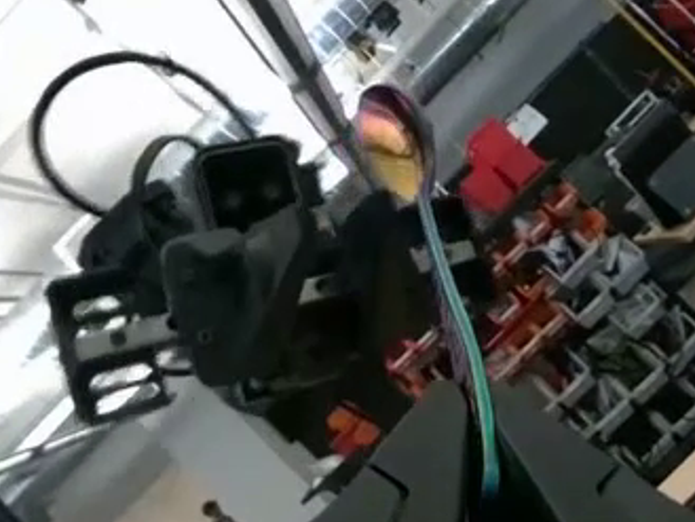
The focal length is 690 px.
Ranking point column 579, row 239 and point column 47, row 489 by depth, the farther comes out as point column 47, row 489.
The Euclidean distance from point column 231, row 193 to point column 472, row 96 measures 16 feet.
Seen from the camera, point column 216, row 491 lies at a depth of 16 feet.
